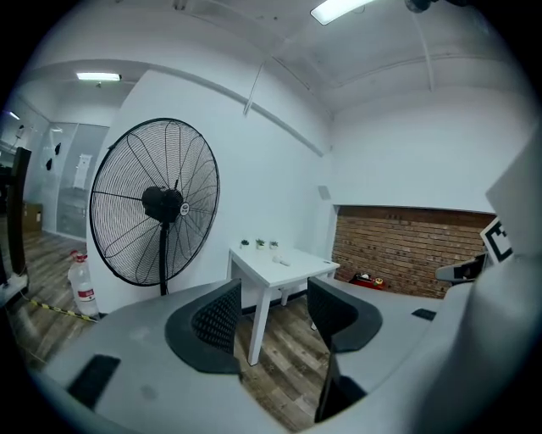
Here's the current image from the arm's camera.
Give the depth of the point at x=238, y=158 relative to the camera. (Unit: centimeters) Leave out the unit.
101.4
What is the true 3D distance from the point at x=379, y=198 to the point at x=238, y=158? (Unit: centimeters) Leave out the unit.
157.5
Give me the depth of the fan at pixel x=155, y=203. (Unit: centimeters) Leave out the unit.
45.0
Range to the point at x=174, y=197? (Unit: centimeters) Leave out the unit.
50.6
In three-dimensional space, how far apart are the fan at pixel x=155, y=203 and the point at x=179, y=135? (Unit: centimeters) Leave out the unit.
33.3
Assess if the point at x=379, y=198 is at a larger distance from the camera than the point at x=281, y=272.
yes
